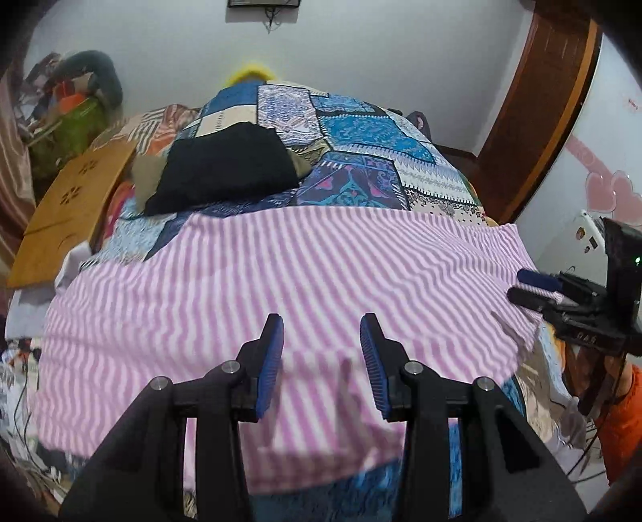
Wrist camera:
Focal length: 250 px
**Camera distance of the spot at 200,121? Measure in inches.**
22.4 in

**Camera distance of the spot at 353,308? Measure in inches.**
8.5 in

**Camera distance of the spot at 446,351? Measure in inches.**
7.0 in

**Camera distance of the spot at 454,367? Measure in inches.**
6.6 in

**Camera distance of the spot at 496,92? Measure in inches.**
56.4 in

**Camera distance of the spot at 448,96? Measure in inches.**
58.6 in

